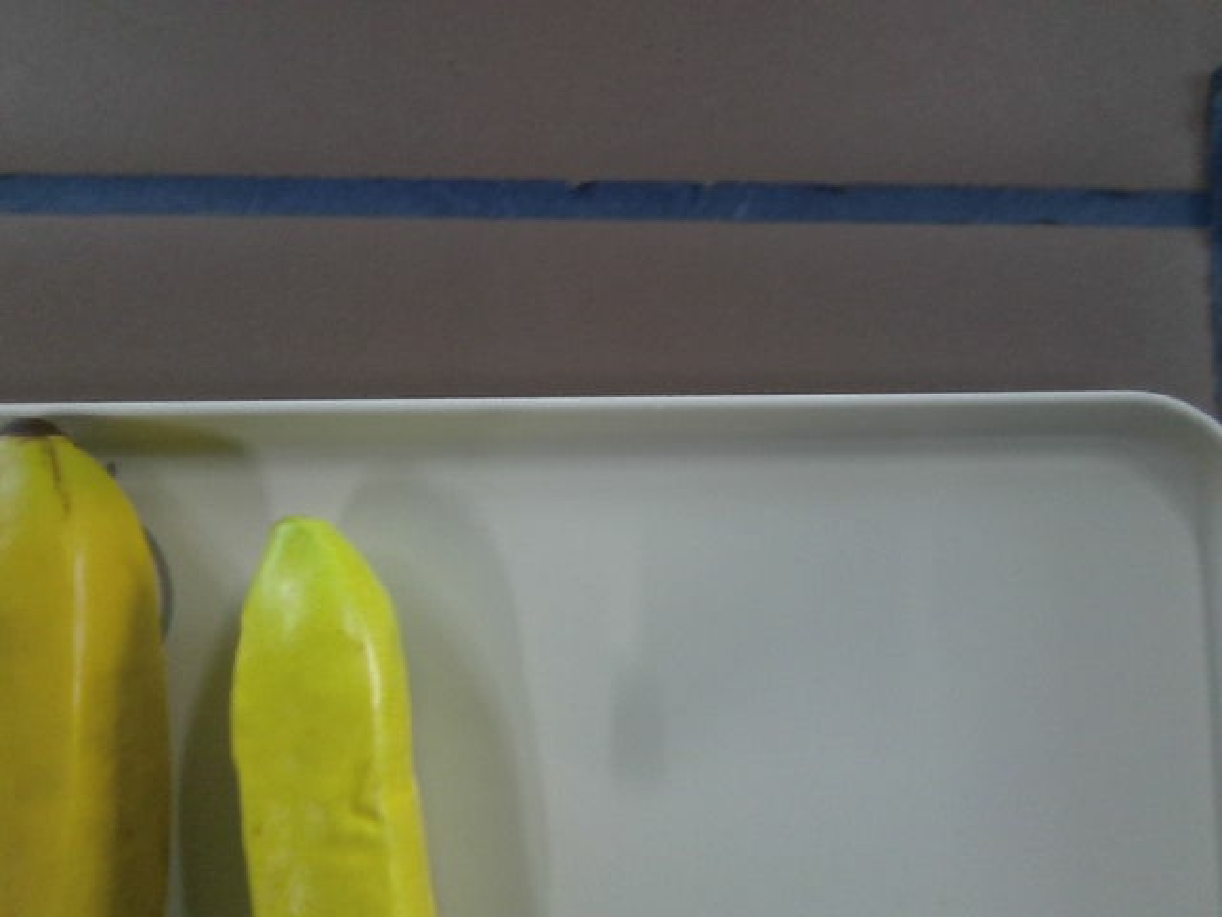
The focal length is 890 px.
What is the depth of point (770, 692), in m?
0.20
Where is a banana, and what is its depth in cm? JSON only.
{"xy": [333, 822], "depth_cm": 16.6}
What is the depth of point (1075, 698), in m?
0.21
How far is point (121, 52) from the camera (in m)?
0.21
